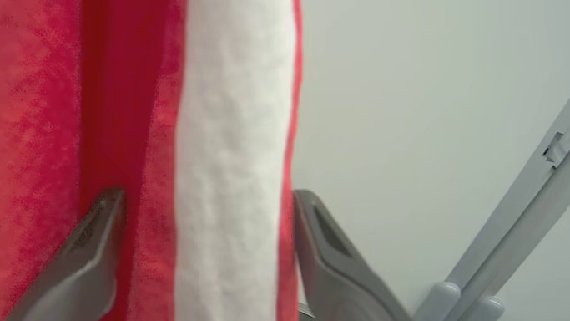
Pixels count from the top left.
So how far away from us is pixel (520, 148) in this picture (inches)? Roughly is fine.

~25 inches

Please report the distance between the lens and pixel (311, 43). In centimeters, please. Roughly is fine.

~60 centimeters

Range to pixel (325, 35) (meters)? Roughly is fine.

~0.60 meters

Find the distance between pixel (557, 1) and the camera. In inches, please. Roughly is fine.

~22 inches

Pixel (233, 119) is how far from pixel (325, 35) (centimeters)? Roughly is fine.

~54 centimeters

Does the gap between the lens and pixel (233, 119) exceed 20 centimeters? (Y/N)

N

